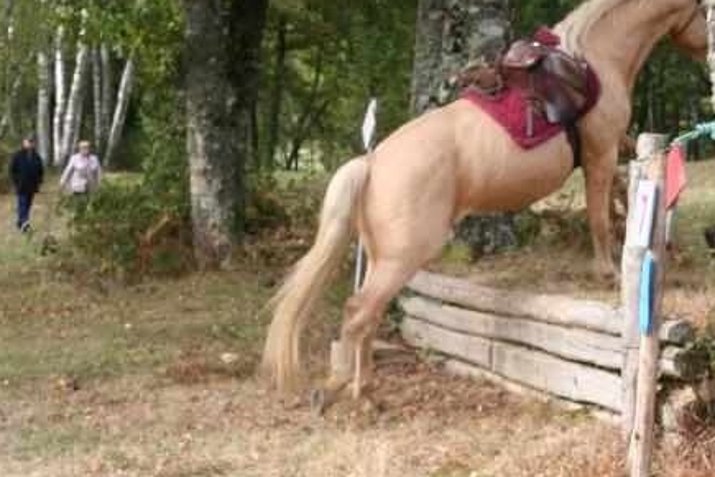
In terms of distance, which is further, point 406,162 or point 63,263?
point 63,263

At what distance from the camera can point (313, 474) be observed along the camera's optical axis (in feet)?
23.8

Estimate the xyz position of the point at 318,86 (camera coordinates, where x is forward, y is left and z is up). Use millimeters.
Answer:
(47584, 1362, 5362)

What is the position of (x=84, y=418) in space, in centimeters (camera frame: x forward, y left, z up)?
(913, 181, -121)

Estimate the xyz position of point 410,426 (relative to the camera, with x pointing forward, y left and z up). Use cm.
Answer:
(825, -33, -117)

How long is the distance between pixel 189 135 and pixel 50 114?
125 ft

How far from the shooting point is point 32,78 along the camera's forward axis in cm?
4238

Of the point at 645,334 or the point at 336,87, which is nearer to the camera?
the point at 645,334

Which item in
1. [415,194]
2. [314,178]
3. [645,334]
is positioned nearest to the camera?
[645,334]

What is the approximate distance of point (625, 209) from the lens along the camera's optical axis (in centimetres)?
1047

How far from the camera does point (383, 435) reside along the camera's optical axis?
8.08 meters

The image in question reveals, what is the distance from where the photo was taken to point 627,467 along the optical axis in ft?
21.7

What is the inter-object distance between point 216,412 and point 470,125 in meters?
2.55

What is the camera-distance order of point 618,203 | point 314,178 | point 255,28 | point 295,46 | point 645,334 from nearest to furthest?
point 645,334, point 618,203, point 255,28, point 314,178, point 295,46

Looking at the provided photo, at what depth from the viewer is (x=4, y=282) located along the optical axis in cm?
1654

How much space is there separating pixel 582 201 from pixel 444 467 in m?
9.30

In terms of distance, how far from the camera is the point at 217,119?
15.3 metres

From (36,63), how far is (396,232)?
111 ft

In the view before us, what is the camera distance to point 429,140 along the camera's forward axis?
853cm

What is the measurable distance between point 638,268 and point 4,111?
37197 mm

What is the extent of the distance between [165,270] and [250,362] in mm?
5219

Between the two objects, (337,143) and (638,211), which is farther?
(337,143)

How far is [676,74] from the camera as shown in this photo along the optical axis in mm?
41992
